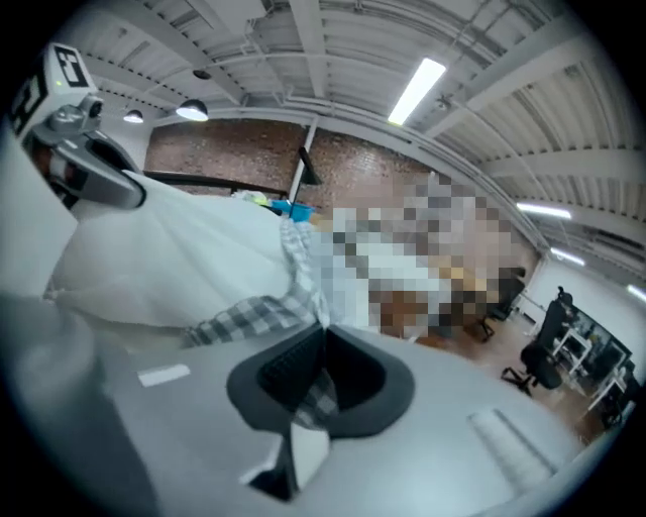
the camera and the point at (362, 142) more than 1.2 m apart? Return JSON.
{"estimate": true}
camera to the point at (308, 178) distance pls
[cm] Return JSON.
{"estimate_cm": 87.1}
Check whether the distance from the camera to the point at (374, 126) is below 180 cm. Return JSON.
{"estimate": false}
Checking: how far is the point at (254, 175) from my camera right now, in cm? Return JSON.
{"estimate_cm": 279.4}
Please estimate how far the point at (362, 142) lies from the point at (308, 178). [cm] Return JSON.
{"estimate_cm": 241.0}
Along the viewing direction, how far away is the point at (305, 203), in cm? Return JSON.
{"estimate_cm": 288.0}
